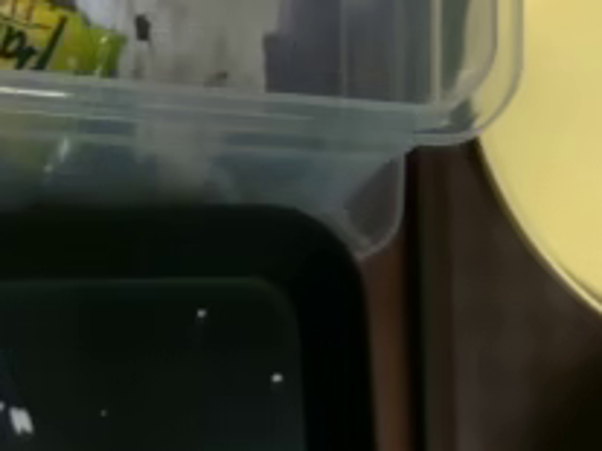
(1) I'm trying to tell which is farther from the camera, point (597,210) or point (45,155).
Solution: point (597,210)
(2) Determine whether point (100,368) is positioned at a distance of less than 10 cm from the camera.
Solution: no
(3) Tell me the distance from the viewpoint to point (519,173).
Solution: about 30.4 cm
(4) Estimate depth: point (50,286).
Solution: about 26.9 cm
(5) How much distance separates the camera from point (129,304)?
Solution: about 27.3 cm
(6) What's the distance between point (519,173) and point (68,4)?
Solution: about 14.6 cm
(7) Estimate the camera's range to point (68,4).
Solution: about 26.9 cm
